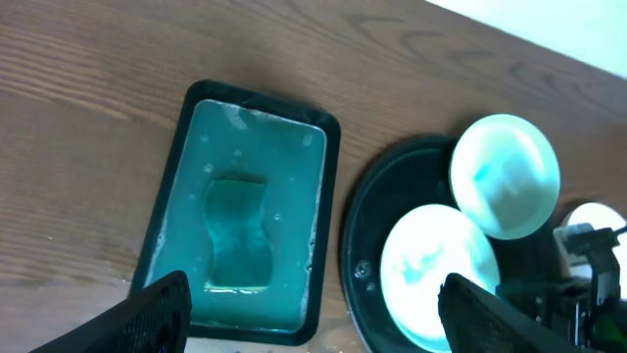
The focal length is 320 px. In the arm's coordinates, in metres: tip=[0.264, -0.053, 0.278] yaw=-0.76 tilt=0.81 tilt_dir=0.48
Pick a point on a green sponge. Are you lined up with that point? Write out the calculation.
Green sponge: pixel (240, 270)
Where the gripper would land, going straight down: (233, 278)
Offset right in the image ≈ 0.006 m
Offset up in the image ≈ 0.008 m
Image right, in the arm's axes = (cos(yaw), sin(yaw)) = (cos(-0.76), sin(-0.76)) = (0.725, -0.689)
Image up, in the arm's axes = (-sin(yaw), cos(yaw)) = (0.689, 0.725)
Move = offset right × image right + offset up × image up = 0.006 × (0.725, -0.689) + 0.008 × (0.689, 0.725) = (0.010, 0.002) m
Goal = tip + move = (0.264, -0.053) + (0.010, 0.002) = (0.274, -0.051) m
Distance to move = √(0.010² + 0.002²) = 0.010 m
Lined up (within 0.02 m)? 0.010 < 0.02, so yes
